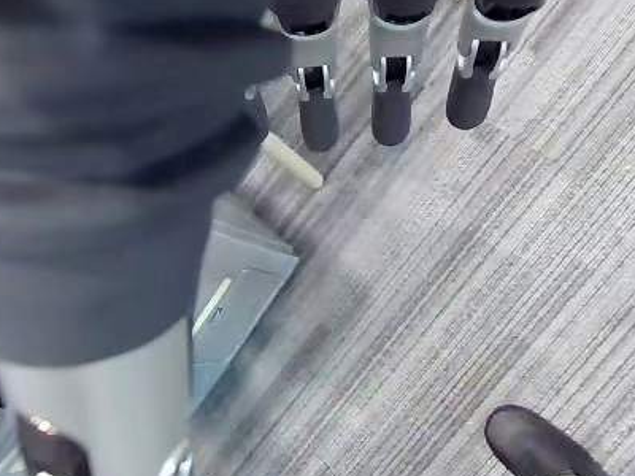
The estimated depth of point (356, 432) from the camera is 624 mm.
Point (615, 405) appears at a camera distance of 524 mm.
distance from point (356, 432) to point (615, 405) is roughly 282 mm
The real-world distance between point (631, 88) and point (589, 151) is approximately 85 mm.
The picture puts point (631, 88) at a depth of 572 mm.
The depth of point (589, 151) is 577 mm.
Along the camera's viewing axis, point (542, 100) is 611 mm out.
